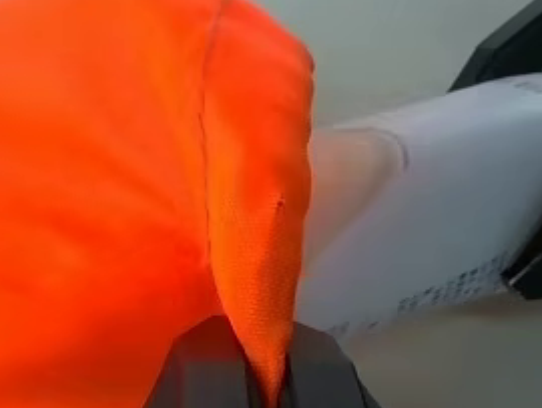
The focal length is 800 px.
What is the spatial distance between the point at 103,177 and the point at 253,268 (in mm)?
47

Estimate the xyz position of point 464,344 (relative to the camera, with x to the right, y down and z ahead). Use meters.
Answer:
(0.035, 0.026, 0.147)

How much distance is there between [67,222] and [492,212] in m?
0.070

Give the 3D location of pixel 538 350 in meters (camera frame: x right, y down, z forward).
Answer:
(0.047, 0.026, 0.145)

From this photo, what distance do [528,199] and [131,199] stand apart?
67mm

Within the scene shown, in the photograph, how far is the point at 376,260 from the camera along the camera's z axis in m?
0.129

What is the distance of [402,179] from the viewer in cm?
12.9

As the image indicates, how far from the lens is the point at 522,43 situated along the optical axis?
0.559ft

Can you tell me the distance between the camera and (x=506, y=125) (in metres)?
0.138

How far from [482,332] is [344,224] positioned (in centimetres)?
4.2

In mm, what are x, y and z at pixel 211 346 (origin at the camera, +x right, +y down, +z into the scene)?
(-6, 15, 80)

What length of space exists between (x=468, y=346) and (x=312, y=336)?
74 millimetres

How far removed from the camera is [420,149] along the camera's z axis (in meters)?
0.131

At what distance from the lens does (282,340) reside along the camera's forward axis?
8.1 cm

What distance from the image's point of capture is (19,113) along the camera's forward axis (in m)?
0.134

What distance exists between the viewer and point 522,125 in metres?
0.139

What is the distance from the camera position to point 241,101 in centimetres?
11.0

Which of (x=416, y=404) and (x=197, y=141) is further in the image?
(x=416, y=404)
